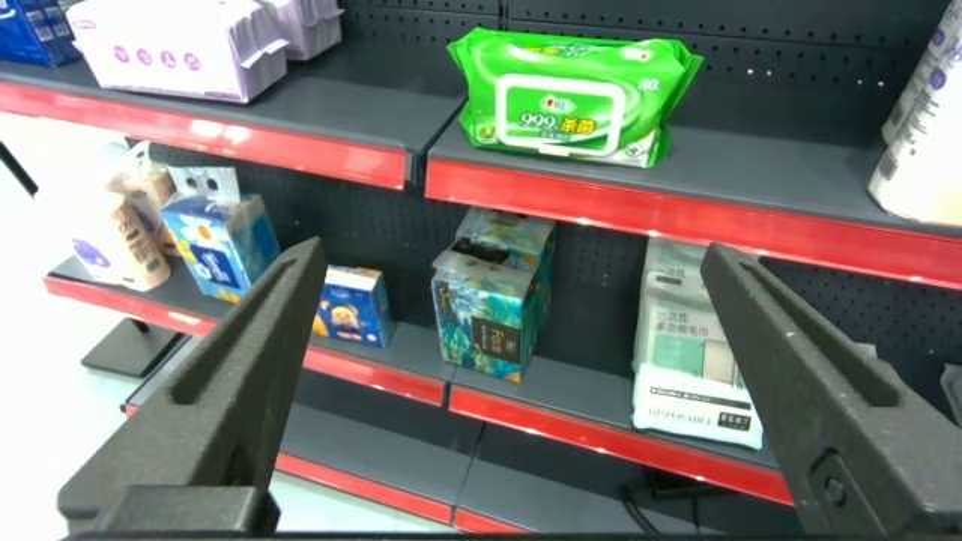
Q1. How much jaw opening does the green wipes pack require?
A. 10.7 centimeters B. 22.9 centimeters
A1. A

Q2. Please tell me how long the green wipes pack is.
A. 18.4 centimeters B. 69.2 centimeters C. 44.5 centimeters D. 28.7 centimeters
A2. A

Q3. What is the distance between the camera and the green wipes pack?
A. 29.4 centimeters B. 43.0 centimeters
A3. B

